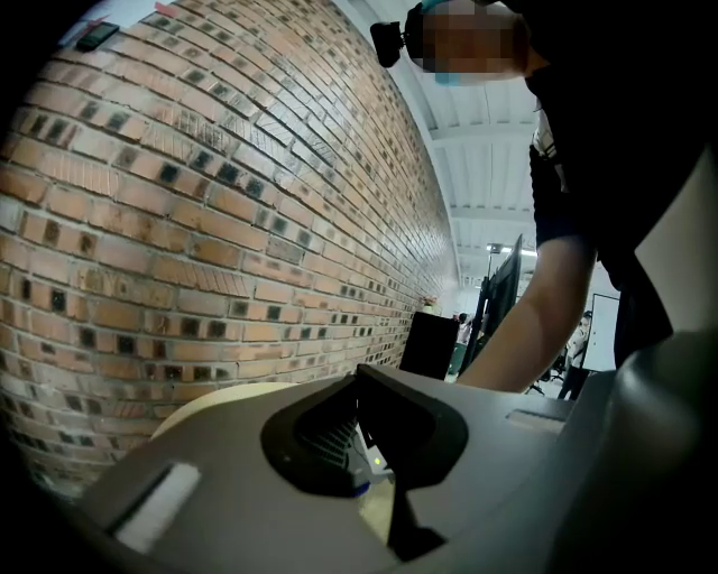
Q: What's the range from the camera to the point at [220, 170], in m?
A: 0.279 m
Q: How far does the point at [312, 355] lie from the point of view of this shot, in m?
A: 0.617 m
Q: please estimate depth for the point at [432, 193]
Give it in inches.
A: 61.9 in
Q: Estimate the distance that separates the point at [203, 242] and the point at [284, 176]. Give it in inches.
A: 10.9 in
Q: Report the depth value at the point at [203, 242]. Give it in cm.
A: 29.1 cm
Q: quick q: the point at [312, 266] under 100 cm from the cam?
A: yes
